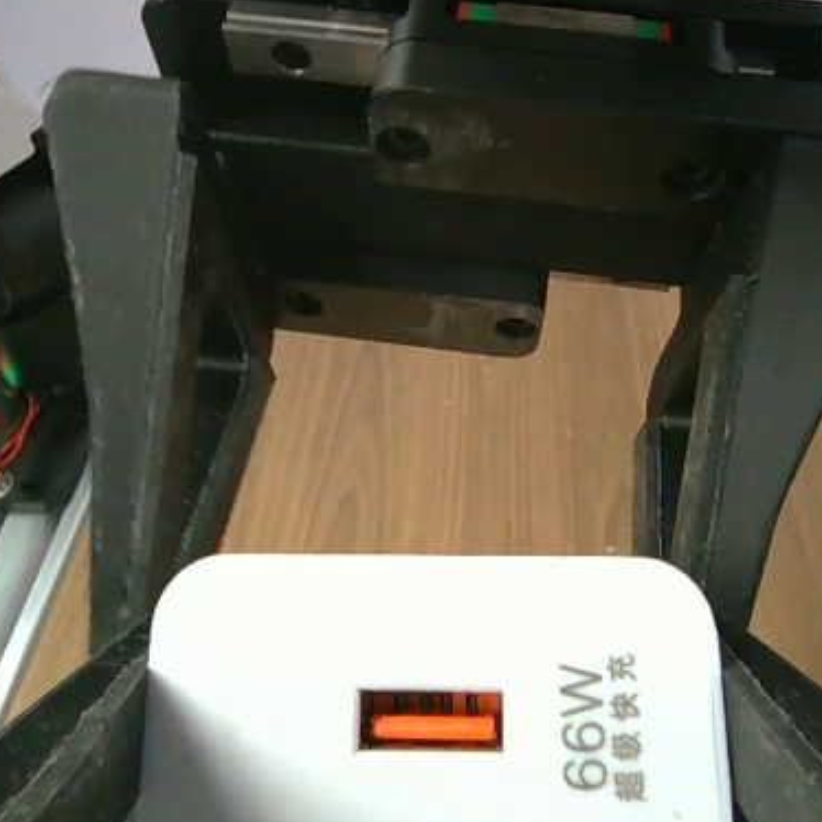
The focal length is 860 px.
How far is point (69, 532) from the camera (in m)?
0.428
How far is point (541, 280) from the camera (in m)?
0.154
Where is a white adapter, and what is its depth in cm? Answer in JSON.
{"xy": [374, 724], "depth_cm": 7.5}
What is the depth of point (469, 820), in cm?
7.1
